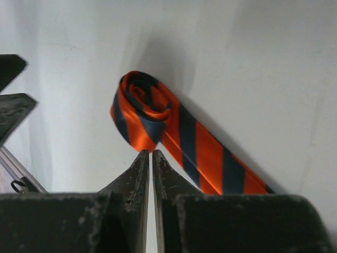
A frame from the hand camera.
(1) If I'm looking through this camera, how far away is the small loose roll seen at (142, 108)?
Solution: 19.5 centimetres
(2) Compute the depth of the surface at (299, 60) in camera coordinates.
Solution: 15.5 centimetres
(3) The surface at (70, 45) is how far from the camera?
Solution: 30.3 centimetres
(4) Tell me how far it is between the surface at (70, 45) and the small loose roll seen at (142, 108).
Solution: 18.4 centimetres
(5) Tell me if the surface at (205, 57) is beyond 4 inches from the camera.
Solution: yes
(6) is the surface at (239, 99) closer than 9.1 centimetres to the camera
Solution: no
